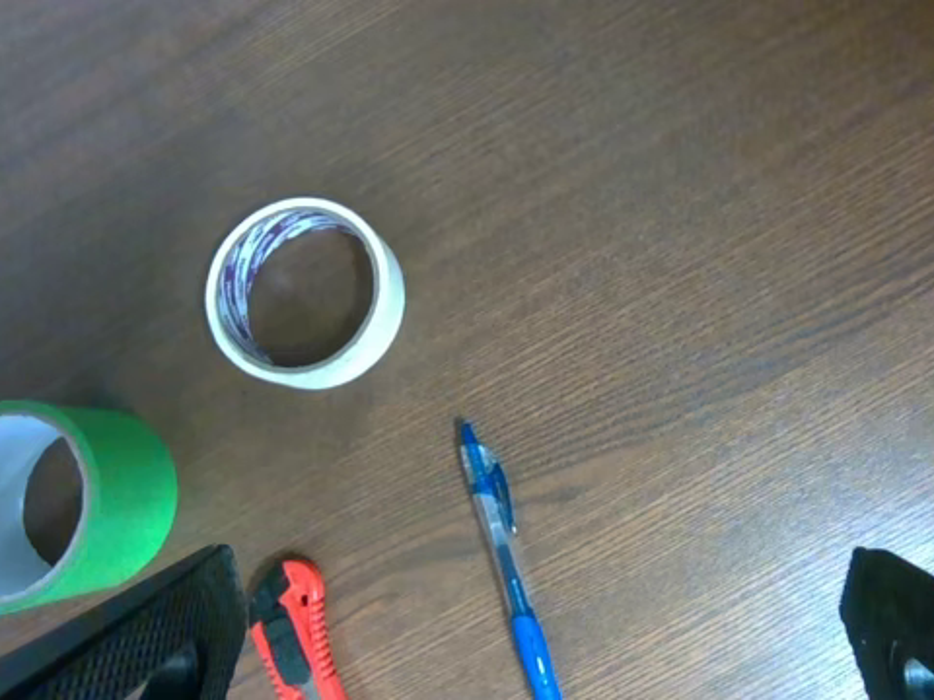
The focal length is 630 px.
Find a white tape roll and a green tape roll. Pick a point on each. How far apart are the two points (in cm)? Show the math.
White tape roll: pixel (322, 360), depth ≈ 28.9 cm
Green tape roll: pixel (127, 516), depth ≈ 27.6 cm
Gap across the image ≈ 10.7 cm
Depth gap = 28.9 - 27.6 = 1.3 cm
Total distance = sqrt(gap across the image^2 + depth gap^2) = sqrt(10.7^2 + 1.3^2) = 10.8 cm
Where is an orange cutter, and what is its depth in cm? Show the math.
Position in the image: (292, 632)
Opposite edges: (256, 642), (326, 627)
Apparent size = sqrt((326 - 256)^2 + (642 - 627)^2) = 72 px
Physical size ≈ 3.3 cm
Distance = focal length * physical size / apparent size = 630 * 3.3 / 72 = 28.9 cm
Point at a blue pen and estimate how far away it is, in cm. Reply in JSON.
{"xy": [497, 535], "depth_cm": 28.8}
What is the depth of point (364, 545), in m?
0.297
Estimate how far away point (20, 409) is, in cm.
27.0
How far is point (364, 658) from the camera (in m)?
0.288
